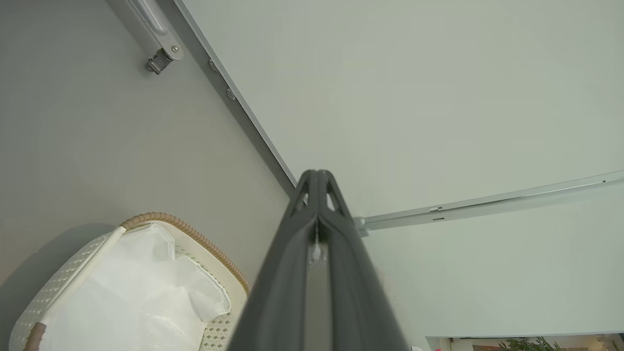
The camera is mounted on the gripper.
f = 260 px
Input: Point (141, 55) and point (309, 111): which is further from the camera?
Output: Point (309, 111)
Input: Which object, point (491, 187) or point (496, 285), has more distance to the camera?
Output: Point (496, 285)
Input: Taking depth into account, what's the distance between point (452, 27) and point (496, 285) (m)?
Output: 1.036 m
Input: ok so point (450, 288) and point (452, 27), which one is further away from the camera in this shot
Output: Point (450, 288)
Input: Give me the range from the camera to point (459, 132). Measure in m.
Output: 0.661 m
